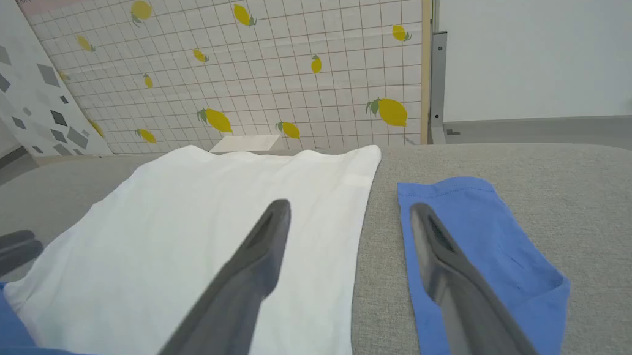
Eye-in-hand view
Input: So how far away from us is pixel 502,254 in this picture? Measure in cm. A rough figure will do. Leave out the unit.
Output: 22
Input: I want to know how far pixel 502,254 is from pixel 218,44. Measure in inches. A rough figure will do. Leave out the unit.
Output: 36
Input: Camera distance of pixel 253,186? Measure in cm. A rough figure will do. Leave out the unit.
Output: 38
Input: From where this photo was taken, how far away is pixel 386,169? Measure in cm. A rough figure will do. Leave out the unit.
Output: 36
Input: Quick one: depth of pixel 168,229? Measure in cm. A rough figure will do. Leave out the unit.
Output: 34
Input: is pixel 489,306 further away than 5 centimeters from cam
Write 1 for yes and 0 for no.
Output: 1
